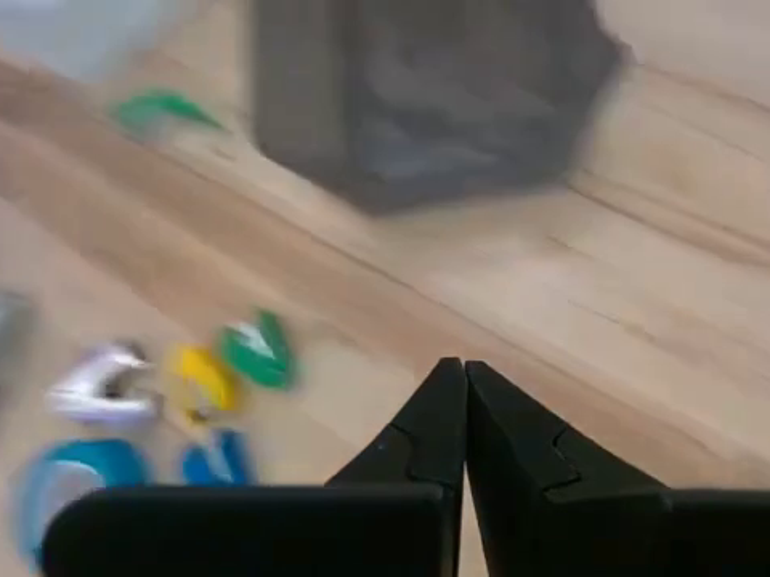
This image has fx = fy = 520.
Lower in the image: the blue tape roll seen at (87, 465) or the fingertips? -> The blue tape roll seen at (87, 465) is lower in the image.
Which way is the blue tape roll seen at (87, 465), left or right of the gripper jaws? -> I'm going with left.
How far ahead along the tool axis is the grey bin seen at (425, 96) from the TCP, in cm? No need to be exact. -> Still 20 centimeters.
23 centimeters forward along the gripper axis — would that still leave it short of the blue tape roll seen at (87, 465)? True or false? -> false
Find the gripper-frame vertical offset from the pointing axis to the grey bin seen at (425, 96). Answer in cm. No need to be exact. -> The up/down move of the end effector in its own frame that lines it up with the grey bin seen at (425, 96) is 6 centimeters up.
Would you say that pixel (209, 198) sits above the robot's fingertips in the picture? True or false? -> True.
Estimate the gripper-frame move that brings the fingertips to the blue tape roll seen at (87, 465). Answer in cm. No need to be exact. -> It's 17 centimeters to the left, 11 centimeters down and 11 centimeters forward in the gripper's frame.
